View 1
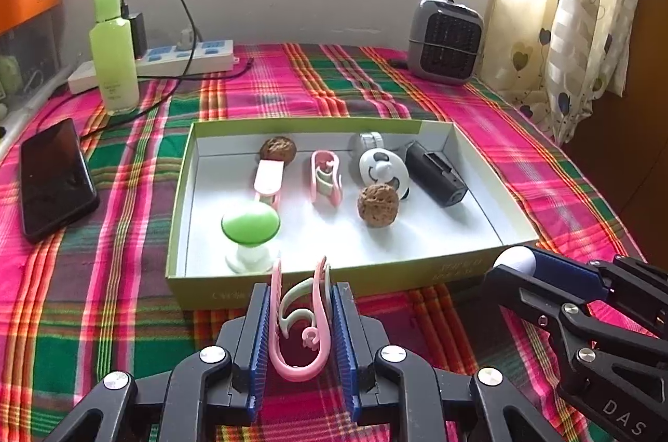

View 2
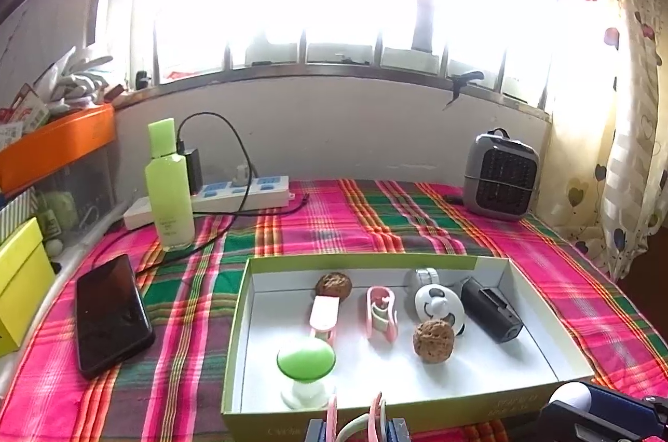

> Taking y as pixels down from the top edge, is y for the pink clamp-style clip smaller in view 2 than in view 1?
No.
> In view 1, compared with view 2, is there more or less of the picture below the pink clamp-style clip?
More.
